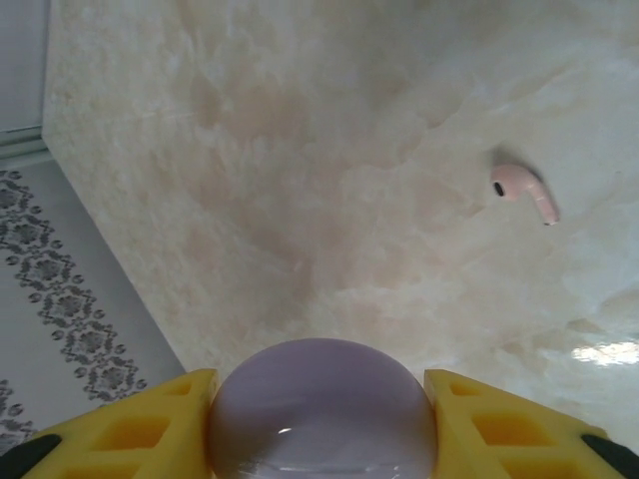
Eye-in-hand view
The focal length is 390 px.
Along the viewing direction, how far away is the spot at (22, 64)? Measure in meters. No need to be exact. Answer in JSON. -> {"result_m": 0.47}
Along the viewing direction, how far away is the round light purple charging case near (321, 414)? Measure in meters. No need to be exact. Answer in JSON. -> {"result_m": 0.07}
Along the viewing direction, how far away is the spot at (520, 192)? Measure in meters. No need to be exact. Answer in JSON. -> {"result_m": 0.16}
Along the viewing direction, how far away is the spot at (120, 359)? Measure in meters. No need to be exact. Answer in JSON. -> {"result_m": 0.57}
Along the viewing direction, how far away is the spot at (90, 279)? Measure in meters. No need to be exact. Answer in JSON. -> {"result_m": 0.58}
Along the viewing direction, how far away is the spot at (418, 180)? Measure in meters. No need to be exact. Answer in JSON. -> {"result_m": 0.20}
